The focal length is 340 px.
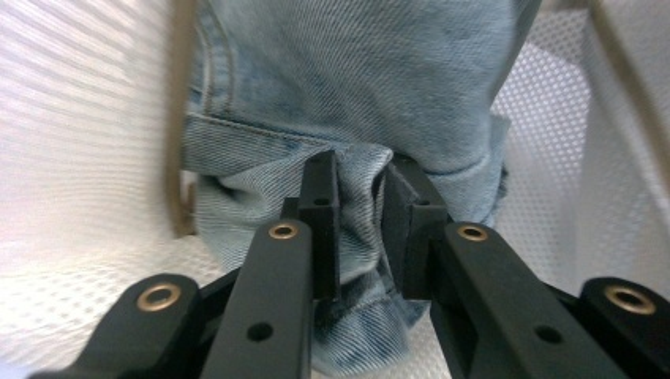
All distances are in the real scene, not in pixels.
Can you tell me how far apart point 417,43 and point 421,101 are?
0.064ft

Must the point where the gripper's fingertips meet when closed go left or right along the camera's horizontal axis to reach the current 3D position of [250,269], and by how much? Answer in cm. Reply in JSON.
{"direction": "left", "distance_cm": 2.6}

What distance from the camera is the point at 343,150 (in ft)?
0.416

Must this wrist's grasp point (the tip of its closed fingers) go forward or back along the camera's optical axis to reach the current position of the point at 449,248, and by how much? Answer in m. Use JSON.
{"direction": "back", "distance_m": 0.038}

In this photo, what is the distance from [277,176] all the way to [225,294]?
6.8cm

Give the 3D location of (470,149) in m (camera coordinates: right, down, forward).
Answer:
(0.050, -0.015, 0.126)

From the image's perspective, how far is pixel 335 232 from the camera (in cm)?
8.7

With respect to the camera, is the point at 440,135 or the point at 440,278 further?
the point at 440,135

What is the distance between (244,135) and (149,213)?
2.67 inches

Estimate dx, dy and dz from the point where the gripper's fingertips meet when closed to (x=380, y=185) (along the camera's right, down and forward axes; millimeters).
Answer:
(5, -3, 2)

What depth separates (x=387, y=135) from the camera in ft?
0.383

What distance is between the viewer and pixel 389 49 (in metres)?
0.116

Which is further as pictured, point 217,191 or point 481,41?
point 217,191

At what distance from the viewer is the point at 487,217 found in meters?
0.148

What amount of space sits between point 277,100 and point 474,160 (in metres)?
0.081

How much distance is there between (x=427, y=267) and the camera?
89 millimetres

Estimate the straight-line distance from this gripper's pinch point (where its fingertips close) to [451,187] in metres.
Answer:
0.034

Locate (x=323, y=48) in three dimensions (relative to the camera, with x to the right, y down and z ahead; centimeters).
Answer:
(-0.4, -5.0, 12.2)

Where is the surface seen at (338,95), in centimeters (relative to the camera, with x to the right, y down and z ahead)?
(0.1, -3.5, 12.9)

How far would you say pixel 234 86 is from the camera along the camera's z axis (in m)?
0.144

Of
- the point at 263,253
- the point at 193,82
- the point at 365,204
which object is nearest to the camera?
the point at 263,253

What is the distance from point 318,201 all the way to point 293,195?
0.146 feet

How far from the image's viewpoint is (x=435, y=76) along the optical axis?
0.117 m

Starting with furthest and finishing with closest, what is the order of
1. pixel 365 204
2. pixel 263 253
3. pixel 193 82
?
pixel 193 82 > pixel 365 204 > pixel 263 253

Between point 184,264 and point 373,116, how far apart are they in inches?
4.64

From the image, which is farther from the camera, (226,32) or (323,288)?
(226,32)

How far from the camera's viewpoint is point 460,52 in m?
0.114
